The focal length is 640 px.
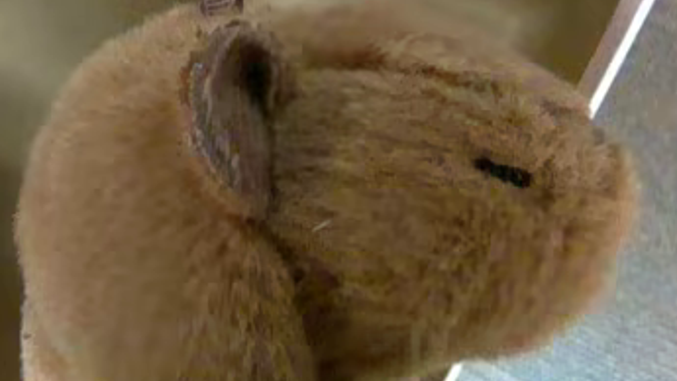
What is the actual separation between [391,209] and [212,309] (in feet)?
0.075

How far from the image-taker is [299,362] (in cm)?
7.2

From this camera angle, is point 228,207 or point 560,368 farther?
point 560,368

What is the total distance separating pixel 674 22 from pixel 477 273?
20.4 cm

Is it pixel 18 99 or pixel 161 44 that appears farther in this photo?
pixel 18 99

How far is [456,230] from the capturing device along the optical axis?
75mm

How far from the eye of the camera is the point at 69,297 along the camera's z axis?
71mm

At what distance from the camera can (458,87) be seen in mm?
76

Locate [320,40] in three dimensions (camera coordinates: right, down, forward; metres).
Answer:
(-0.002, -0.018, 0.077)

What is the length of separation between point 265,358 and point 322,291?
0.010 meters

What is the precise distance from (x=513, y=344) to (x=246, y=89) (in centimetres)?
4.4

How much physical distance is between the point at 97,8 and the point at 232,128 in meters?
0.194

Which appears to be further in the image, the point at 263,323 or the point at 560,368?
the point at 560,368

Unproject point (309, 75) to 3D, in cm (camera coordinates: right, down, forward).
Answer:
(-0.4, -1.4, 7.5)

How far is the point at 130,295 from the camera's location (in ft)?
0.228

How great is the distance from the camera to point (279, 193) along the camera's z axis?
0.238ft

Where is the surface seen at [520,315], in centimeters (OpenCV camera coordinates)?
(2.1, 1.4, 7.9)

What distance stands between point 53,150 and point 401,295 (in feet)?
0.150

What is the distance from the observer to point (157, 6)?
0.233 metres

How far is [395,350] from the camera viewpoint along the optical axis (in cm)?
7.7

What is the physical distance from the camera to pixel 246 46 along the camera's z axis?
68 millimetres
